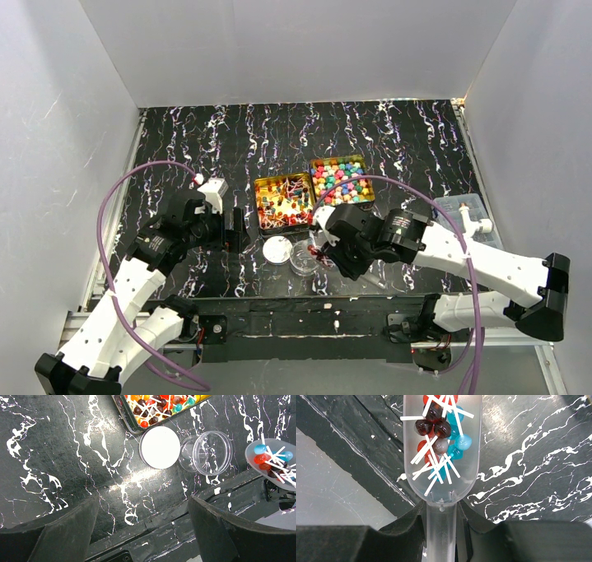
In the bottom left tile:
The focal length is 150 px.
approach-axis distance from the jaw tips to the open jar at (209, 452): 18.6 cm
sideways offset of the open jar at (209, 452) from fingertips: right: 14.8 cm
